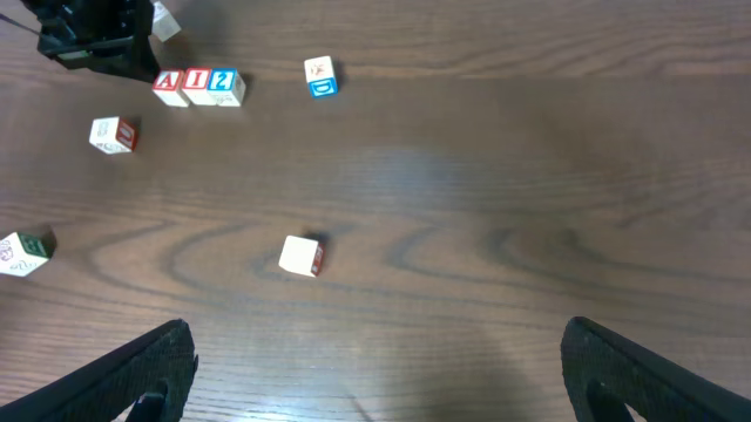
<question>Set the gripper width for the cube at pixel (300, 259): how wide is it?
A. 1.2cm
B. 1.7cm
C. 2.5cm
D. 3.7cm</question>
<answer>D</answer>
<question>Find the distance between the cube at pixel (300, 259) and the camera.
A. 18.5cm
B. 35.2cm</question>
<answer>B</answer>
